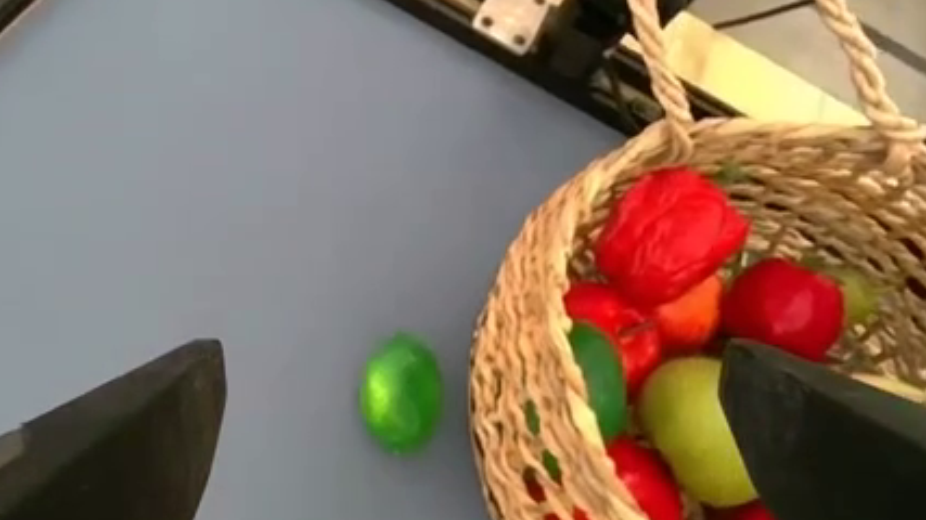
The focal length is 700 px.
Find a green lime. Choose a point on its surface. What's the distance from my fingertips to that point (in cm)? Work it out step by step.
Where the fingertips would meet: at (472, 379), depth: about 11.0 cm
Green lime: at (404, 388), depth: about 40.8 cm
Forward = object depth - fingertip depth = 40.8 - 11.0 = 29.8 cm
Right of the fingertips: about -1.2 cm
Down from the fingertips: about 5.8 cm
Straight-line distance = sqrt(forward^2 + right^2 + down^2) = sqrt(29.8^2 + (-1.2)^2 + 5.8^2) = 30.4 cm
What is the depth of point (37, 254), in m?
0.428
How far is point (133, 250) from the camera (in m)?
0.445
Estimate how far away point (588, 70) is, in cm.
57.2
